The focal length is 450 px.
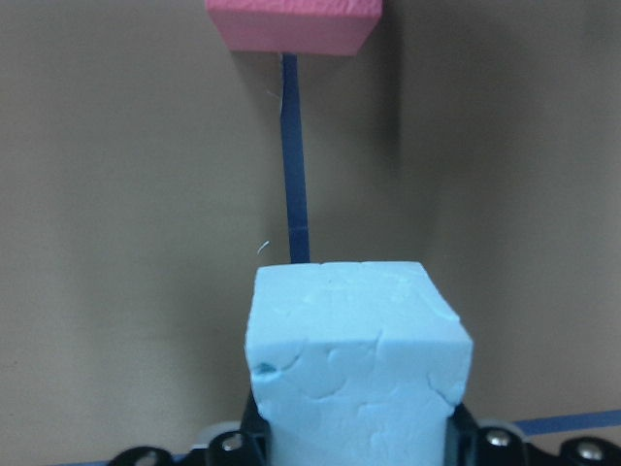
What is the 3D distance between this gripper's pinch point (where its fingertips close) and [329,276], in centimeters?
4.3

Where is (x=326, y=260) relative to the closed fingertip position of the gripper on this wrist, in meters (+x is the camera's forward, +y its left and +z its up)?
(0.071, 0.006, 0.044)

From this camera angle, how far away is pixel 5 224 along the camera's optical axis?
0.714 ft

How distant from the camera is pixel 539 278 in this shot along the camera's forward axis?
24.1 centimetres

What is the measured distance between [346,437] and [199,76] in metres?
0.171

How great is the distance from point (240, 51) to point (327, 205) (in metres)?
0.083

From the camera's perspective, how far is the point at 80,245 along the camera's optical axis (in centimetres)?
22.2

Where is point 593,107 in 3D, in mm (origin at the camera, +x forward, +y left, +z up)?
(226, -141, 64)

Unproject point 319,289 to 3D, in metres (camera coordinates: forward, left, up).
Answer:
(0.154, -0.002, -0.019)

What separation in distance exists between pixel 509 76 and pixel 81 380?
267 millimetres

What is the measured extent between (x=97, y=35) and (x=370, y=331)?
182mm

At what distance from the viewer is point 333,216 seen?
0.747 feet

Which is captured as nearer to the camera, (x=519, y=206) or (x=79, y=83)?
(x=79, y=83)

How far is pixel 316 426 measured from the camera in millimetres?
130

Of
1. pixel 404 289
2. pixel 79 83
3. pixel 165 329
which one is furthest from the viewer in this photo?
pixel 165 329

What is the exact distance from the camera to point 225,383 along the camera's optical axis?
0.788ft

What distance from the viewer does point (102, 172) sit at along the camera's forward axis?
216 millimetres

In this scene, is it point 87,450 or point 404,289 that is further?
point 87,450

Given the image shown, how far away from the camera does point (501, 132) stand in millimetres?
225

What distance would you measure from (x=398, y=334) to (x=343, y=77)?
0.136m

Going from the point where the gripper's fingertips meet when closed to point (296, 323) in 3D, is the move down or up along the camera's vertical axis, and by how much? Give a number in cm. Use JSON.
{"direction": "up", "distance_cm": 3.1}

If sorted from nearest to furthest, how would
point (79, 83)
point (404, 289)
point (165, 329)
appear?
point (404, 289) → point (79, 83) → point (165, 329)

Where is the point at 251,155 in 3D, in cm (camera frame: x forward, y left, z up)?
(21.9, 3.0, 3.9)

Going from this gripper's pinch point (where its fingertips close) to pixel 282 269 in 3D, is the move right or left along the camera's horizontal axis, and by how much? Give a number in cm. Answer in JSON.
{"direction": "left", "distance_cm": 2.4}

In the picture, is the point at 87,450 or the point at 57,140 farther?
the point at 87,450

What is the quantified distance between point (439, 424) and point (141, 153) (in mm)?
174

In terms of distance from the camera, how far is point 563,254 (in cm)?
23.9
